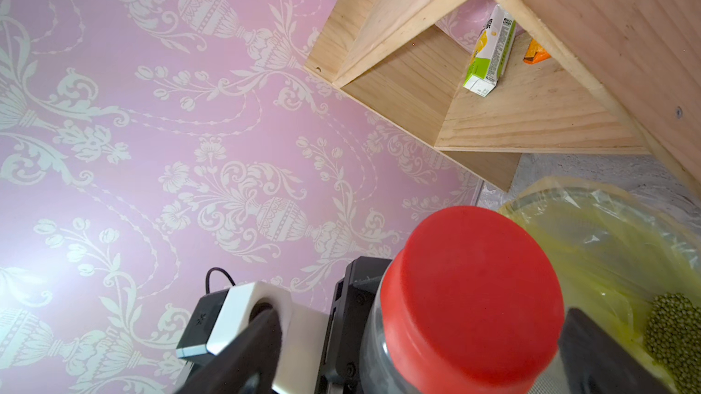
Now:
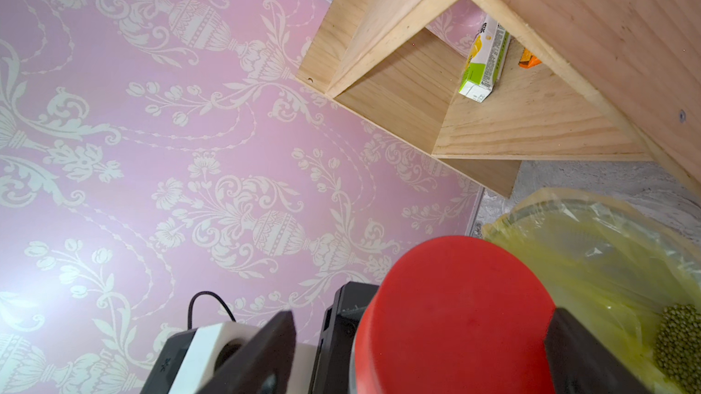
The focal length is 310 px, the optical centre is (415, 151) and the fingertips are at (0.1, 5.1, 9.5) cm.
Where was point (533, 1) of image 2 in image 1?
out of view
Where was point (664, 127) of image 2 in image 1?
[662, 122]
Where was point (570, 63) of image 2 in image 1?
[577, 58]
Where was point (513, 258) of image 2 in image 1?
[522, 230]
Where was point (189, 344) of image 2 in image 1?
[223, 301]
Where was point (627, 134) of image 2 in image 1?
[628, 128]
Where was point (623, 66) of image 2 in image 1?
[626, 62]
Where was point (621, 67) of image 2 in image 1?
[624, 63]
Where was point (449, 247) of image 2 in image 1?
[463, 215]
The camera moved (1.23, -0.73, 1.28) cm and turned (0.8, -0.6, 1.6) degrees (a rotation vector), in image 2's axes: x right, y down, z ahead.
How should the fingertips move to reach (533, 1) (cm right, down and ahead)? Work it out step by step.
In image 1: out of view, so can't triangulate
Depth by eye ≈ 18.0 cm
Right of the camera ≈ 6.8 cm
Down from the camera ≈ -8.1 cm
Offset = (right, down, depth) − fingertips = (6.8, -8.1, 18.0) − (0.1, 5.1, 9.5) = (6.7, -13.2, 8.5) cm
Between the fingers? no
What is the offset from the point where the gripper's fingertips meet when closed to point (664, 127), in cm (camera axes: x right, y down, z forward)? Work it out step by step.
In image 1: (662, 122)
Lens distortion: small
With the camera's turn undone = (662, 122) rotated by (-0.8, 0.6, -1.6) degrees = (666, 119)
Shift in y = 119 − 127 = -8 px, too small to triangulate
Depth by eye ≈ 24.0 cm
Right of the camera ≈ 19.2 cm
Down from the camera ≈ -1.7 cm
Offset = (right, down, depth) − fingertips = (19.2, -1.7, 24.0) − (0.1, 5.1, 9.5) = (19.1, -6.8, 14.5) cm
Between the fingers? no
